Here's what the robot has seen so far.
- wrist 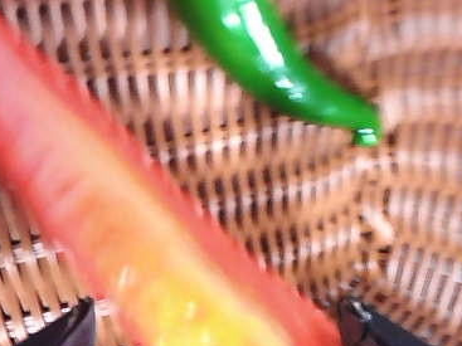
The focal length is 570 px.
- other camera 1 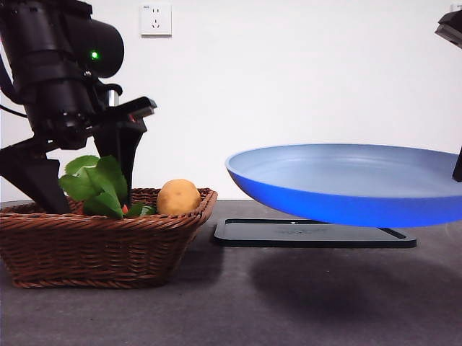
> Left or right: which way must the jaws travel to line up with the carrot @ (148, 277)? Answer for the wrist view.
Left.
